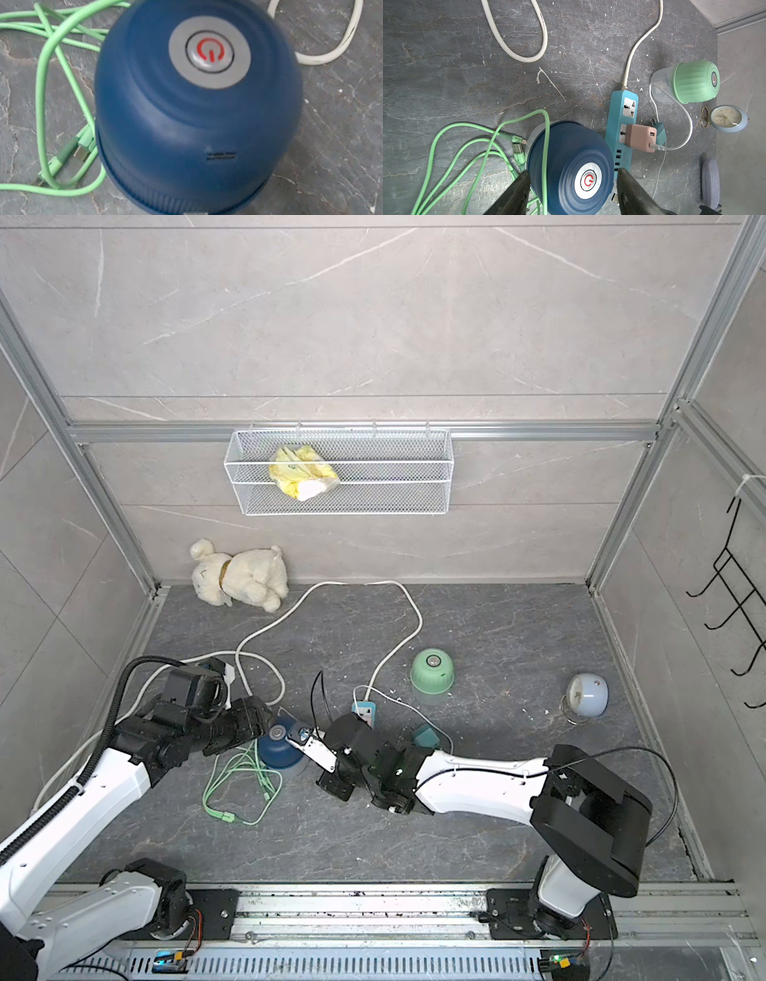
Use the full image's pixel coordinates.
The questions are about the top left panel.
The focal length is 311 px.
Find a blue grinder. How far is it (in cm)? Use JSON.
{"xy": [195, 95], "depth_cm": 10.2}
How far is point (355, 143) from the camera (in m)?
0.241
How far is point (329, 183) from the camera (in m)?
0.225
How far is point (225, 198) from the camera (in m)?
0.115
